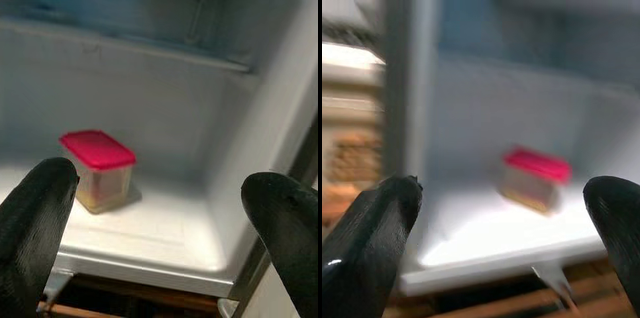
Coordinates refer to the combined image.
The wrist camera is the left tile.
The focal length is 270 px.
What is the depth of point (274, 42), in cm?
23.6
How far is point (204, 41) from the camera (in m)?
0.453
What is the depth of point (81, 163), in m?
0.291
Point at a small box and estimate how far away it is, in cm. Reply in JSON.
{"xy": [98, 169], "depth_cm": 27.4}
